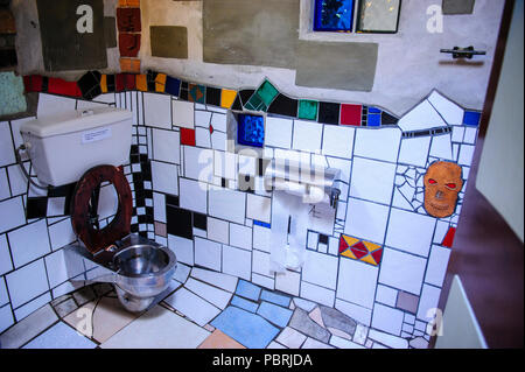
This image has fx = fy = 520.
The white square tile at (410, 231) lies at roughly 1.9 meters from the camera.
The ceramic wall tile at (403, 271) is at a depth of 2.0 meters.
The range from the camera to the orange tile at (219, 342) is 2.0 meters.
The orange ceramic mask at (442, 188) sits 1.8 meters from the camera.
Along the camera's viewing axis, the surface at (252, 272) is 2.3 meters out.
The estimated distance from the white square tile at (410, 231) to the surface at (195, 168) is 1.0 meters.
